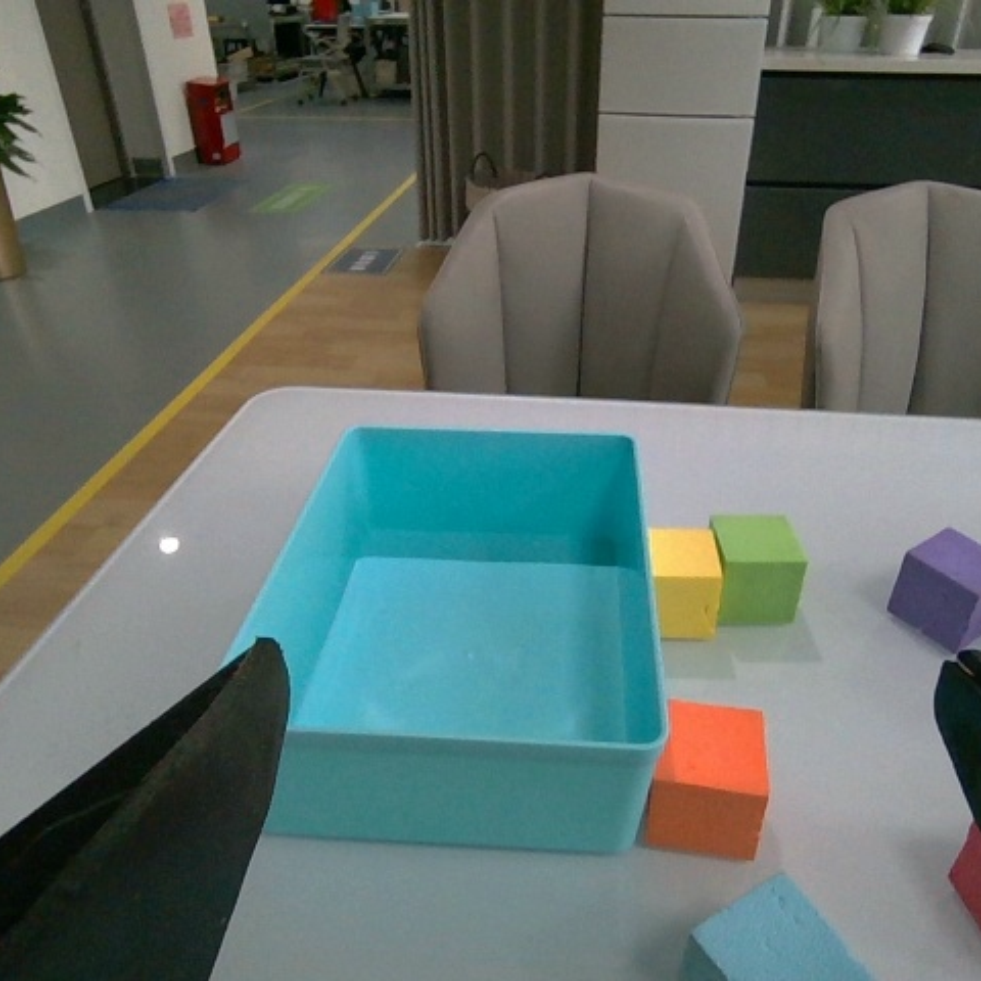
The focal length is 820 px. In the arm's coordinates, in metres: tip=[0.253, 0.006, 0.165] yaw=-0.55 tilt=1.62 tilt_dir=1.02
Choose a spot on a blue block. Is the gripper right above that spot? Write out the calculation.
Blue block: at (771, 939)
Where the gripper would land: below the picture
Gap right in the picture ≈ 0.105 m
Gap up in the picture ≈ 0.148 m
Picture right, in the arm's axes = (cos(yaw), sin(yaw)) = (cos(-0.55), sin(-0.55)) = (0.853, -0.523)
Picture up, in the arm's axes = (-sin(yaw), cos(yaw)) = (0.523, 0.853)
Move = gap right · picture right + gap up · picture up = 0.105 · (0.853, -0.523) + 0.148 · (0.523, 0.853) = (0.167, 0.071) m
New position = tip + move = (0.253, 0.006) + (0.167, 0.071) = (0.420, 0.077) m
Distance to move = √(0.167² + 0.071²) = 0.181 m
Lined up (within 0.02 m)? 0.181 ≥ 0.02, so no
